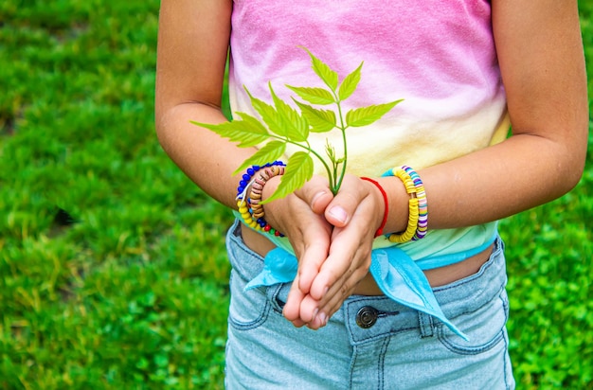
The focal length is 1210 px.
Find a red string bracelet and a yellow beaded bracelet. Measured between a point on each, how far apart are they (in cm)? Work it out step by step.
Red string bracelet: at (386, 205), depth ~ 94.5 cm
Yellow beaded bracelet: at (411, 208), depth ~ 97.0 cm
Offset in the image plane ~ 2.3 cm
Depth offset = 97.0 - 94.5 = 2.5 cm
Distance = sqrt(offset in the image plane**2 + depth offset**2) = sqrt(2.3**2 + 2.5**2) = 3.4 cm
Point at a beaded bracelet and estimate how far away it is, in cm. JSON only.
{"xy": [413, 206], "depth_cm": 96.9}
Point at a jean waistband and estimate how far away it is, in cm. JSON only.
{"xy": [444, 293], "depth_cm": 107.0}
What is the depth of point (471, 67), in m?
1.03
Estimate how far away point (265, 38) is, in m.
1.05
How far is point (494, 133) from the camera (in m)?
1.07
